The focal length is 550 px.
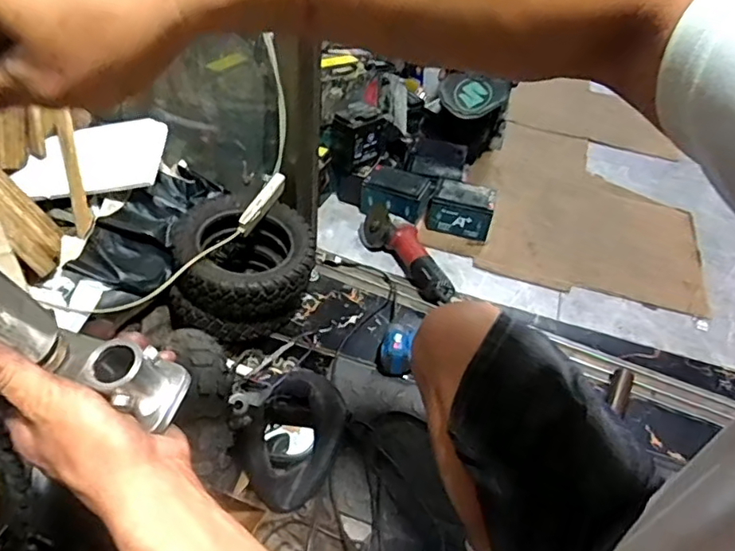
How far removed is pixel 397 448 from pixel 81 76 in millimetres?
816

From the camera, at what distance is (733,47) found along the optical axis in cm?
24.8

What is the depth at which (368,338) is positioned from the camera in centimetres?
110.5

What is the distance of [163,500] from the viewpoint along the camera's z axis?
1.030ft

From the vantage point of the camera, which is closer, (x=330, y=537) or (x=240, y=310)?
(x=330, y=537)

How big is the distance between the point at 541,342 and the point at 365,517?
18.38 inches

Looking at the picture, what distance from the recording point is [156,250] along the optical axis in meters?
1.03

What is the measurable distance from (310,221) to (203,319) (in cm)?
27.9

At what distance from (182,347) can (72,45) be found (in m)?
0.56

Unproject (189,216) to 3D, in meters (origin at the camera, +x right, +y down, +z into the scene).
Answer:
(-0.345, -0.114, 1.064)

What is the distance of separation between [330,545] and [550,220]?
0.97 m

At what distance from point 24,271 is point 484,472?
2.776 ft

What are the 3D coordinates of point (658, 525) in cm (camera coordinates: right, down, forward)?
(18.5, 16.0, 34.9)

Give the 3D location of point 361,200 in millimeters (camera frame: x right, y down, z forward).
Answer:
(-16, -190, 1378)

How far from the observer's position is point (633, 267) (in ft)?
4.40

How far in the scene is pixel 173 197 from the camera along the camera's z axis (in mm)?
1092

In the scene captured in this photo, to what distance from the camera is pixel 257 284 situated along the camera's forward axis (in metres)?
0.95

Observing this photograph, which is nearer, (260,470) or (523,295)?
(260,470)

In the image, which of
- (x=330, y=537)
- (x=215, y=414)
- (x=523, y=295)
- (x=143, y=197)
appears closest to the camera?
(x=215, y=414)

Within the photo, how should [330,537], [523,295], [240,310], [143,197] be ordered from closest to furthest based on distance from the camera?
[330,537]
[240,310]
[143,197]
[523,295]

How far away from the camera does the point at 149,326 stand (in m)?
1.06

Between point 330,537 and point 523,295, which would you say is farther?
point 523,295

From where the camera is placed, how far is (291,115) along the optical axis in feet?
3.45
